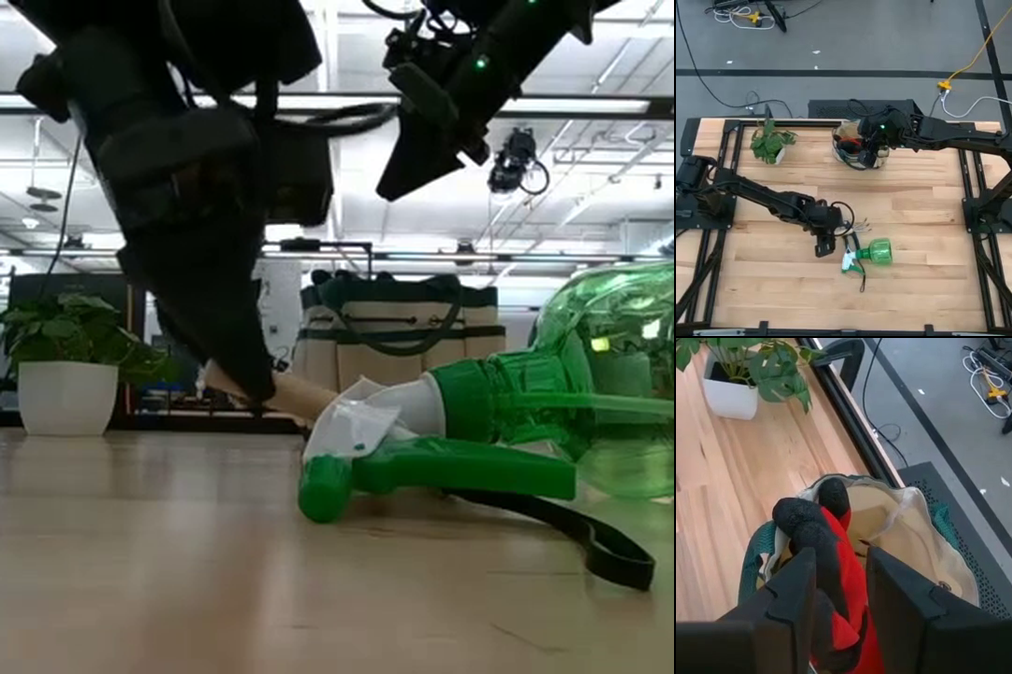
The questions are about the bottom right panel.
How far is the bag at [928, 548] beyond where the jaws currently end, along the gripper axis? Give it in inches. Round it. Approx. 5 inches.
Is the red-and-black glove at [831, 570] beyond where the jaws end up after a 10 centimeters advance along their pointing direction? Nope.
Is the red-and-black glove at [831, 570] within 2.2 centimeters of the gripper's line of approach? Nope.
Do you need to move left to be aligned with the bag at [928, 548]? Nope.
